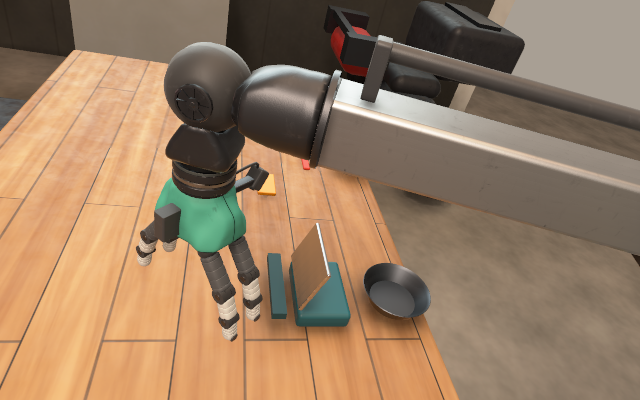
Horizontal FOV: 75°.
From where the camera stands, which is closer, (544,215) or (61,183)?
(544,215)

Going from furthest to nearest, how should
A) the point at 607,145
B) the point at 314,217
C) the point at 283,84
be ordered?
the point at 607,145 > the point at 314,217 > the point at 283,84

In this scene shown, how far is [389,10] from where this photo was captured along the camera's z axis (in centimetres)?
332.0

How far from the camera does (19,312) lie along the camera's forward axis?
65.7 cm

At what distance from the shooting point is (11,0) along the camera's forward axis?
2.888 meters

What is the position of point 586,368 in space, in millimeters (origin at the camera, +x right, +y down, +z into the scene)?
(1182, 748, 1848)

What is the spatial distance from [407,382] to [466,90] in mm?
3688

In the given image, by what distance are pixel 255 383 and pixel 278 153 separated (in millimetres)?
702

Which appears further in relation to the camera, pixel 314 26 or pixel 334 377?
pixel 314 26

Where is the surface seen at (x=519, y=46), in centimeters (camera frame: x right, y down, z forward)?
(107.3, -82.6, 224.0)

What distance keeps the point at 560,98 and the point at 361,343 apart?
1.858 feet

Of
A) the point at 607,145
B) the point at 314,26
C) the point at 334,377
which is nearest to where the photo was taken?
the point at 334,377

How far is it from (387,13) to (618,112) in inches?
132.40

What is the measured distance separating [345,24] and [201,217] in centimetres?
215.2

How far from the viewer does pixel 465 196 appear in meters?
0.337

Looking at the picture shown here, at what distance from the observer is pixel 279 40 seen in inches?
131.20

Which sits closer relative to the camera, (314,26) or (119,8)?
(119,8)

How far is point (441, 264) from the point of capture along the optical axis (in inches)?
86.44

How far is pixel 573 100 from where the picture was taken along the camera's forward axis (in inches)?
12.00

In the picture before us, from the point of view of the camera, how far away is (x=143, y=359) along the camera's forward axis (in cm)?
64.1

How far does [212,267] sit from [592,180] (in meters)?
0.337

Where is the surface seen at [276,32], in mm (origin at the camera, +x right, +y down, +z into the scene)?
(-344, -1324, 3291)

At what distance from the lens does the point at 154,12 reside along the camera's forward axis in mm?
2252
